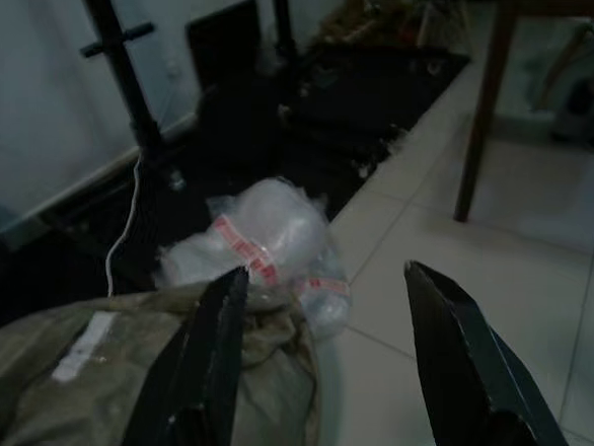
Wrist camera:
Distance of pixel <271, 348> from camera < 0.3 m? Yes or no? No
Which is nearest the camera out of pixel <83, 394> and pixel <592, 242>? pixel <83, 394>
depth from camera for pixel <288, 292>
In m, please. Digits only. 0.713
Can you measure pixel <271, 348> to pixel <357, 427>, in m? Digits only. 0.330
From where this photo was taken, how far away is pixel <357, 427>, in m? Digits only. 0.843
